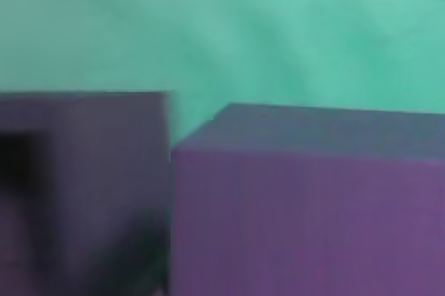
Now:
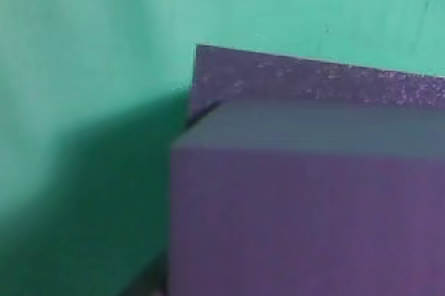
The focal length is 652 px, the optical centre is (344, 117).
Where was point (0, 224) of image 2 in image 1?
out of view
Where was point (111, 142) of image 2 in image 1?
out of view
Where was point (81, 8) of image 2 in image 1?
out of view
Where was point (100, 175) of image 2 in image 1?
out of view
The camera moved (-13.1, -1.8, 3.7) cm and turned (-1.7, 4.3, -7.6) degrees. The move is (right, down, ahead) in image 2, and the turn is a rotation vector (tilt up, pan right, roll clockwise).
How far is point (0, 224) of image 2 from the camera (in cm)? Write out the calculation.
Same point in image 1: out of view, so can't triangulate
Depth ~ 23.9 cm
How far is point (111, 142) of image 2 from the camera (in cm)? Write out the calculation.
Same point in image 1: out of view, so can't triangulate
Depth ~ 23.5 cm
